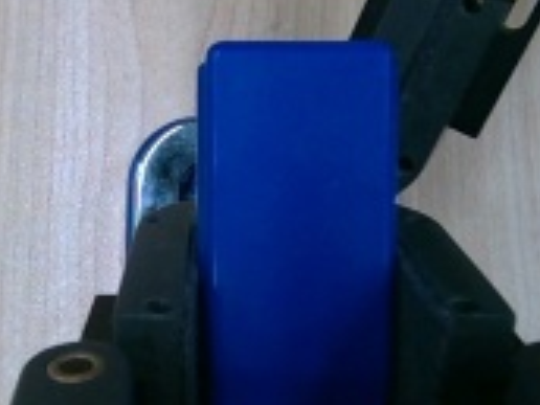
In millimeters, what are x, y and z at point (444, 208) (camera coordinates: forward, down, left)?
(157, 2, -39)

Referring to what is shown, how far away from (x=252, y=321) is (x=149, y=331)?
1.5 centimetres

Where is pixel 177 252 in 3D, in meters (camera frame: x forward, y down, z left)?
(0.083, 0.006, 0.011)

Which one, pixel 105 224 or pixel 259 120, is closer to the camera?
pixel 259 120

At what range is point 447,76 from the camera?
110 millimetres

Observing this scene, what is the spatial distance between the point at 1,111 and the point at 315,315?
10.4cm

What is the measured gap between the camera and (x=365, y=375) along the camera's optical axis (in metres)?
0.08

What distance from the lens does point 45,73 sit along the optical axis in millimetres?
154

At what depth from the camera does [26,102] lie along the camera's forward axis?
0.15 meters

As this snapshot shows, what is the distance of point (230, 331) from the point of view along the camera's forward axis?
0.08m

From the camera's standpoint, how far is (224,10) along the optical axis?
161 mm

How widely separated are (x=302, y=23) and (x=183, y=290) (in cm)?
10.3

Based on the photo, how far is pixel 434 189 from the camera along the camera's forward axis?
6.20 inches

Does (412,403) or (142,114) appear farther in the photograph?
(142,114)

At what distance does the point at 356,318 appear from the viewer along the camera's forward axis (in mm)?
80

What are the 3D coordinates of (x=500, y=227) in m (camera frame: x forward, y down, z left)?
(0.157, 0.006, -0.051)

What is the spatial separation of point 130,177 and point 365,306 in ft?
0.21

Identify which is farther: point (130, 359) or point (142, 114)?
point (142, 114)

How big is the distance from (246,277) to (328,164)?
0.02 m

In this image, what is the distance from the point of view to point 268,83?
2.96 inches

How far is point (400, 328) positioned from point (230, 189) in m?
0.03
